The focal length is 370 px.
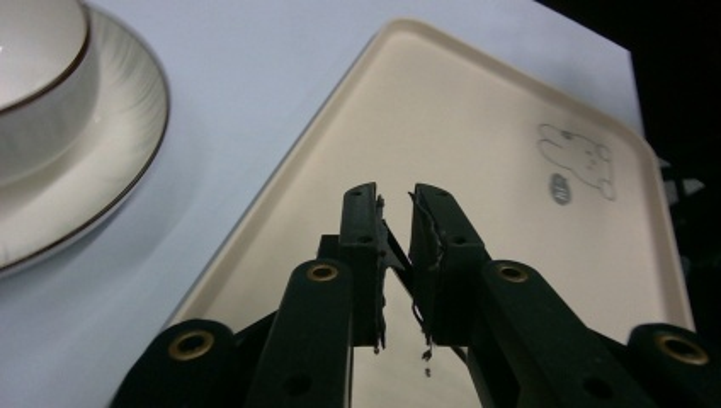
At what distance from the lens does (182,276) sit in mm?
172

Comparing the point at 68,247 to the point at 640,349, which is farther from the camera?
the point at 68,247

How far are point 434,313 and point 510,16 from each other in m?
0.455

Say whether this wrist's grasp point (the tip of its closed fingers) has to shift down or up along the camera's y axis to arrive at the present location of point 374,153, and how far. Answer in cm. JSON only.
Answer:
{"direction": "up", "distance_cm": 4.1}

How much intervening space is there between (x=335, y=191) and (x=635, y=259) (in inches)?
8.69

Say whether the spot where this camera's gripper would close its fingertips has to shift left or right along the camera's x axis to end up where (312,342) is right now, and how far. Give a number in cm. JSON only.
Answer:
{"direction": "left", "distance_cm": 1.7}

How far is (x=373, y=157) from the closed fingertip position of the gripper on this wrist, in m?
0.136

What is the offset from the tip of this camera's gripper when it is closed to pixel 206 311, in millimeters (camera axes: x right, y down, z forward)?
(-78, 40, 49)

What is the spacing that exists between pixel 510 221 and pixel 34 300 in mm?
256

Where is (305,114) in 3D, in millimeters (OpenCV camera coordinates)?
(-38, -61, 251)

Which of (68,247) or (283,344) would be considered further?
(68,247)

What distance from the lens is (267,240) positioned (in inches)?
7.50

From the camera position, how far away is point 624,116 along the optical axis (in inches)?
14.94

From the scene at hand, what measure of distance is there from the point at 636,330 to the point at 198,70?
265 millimetres

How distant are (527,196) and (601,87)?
22.9 centimetres

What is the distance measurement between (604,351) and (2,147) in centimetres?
17.7

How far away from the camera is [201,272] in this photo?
175 mm

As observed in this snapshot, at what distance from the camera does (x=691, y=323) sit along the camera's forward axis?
231mm

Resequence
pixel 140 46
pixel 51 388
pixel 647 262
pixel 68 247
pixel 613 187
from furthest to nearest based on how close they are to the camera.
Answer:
1. pixel 613 187
2. pixel 647 262
3. pixel 140 46
4. pixel 68 247
5. pixel 51 388

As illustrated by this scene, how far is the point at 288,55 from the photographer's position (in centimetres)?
28.0

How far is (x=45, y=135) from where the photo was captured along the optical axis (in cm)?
13.6

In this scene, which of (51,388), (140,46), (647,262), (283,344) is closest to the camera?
(283,344)

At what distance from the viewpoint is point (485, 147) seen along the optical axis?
28.3 cm

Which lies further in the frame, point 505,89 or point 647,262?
point 505,89

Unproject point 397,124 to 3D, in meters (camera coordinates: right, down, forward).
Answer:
(0.026, -0.058, 0.268)

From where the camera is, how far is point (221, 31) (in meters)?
0.274

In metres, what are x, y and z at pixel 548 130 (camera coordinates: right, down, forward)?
(0.163, -0.065, 0.319)
